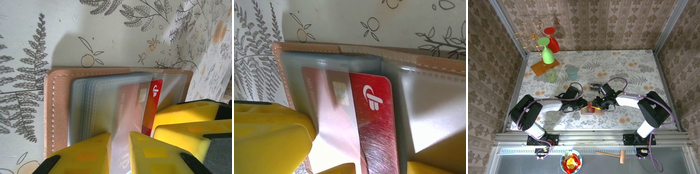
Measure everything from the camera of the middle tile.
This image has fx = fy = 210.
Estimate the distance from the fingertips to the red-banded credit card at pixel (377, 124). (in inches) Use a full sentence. Measured at the fingertips, my distance to the red-banded credit card at pixel (377, 124) is 0.9 in.
